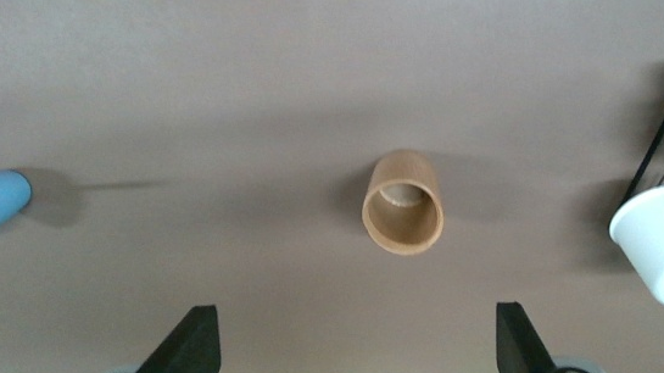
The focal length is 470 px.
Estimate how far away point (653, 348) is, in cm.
63.4
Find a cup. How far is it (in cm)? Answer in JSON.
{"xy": [9, 196], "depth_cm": 57.5}
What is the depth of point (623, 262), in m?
0.61
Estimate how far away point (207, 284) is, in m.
0.64
